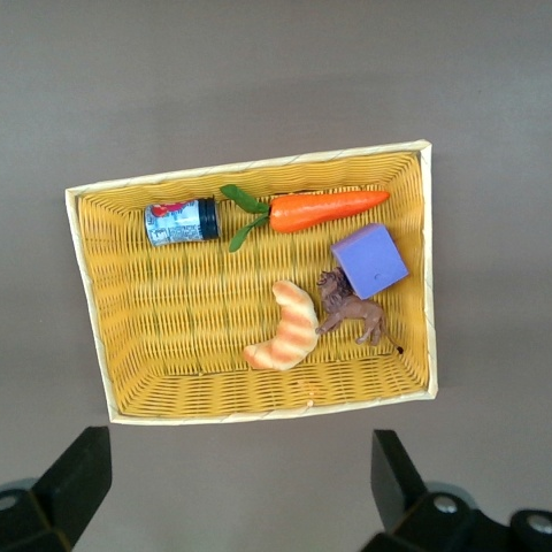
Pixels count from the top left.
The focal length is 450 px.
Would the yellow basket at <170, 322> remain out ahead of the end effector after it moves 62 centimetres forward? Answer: no
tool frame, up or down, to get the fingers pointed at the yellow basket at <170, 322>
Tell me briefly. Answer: Move down.
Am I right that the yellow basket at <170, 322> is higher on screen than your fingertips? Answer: Yes.
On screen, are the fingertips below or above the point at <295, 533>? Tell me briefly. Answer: In the photo, the fingertips are above the point at <295, 533>.
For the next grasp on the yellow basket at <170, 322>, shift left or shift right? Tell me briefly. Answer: My answer: left.
